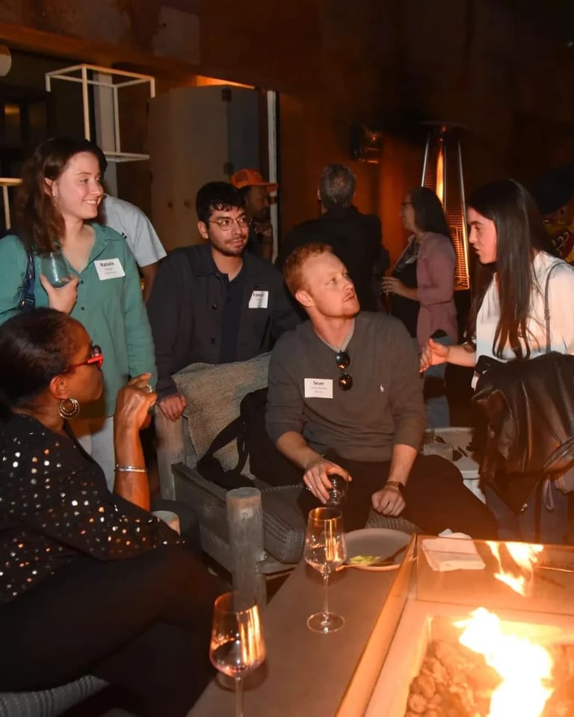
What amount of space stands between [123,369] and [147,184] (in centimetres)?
436

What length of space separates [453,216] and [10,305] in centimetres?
606

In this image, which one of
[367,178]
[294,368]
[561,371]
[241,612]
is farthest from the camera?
[367,178]

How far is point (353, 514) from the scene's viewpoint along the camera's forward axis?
2592 mm

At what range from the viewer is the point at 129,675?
182 cm

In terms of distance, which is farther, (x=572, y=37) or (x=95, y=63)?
(x=572, y=37)

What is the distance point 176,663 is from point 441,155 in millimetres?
6755

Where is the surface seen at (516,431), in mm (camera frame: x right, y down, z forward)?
(703, 223, 2256)

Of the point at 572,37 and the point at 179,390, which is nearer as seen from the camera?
the point at 179,390

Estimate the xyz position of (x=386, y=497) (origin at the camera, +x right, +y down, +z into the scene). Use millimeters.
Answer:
(336, 469, 2482)

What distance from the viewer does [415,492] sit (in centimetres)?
263

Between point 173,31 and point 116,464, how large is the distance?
343 centimetres

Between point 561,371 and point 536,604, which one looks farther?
point 561,371

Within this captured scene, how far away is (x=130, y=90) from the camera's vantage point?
684cm

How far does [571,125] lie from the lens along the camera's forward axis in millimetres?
10641

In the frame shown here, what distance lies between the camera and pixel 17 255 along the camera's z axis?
2.51m

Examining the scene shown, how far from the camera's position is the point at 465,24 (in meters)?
8.07

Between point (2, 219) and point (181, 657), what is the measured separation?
386 cm

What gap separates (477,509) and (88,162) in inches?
70.8

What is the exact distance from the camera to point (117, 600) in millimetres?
1772

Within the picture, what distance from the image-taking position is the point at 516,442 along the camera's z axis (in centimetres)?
226

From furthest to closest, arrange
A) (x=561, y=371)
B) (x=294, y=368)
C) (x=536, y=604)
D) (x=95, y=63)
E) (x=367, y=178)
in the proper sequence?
(x=367, y=178), (x=95, y=63), (x=294, y=368), (x=561, y=371), (x=536, y=604)

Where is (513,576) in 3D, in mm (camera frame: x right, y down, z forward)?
(523, 503, 1700)
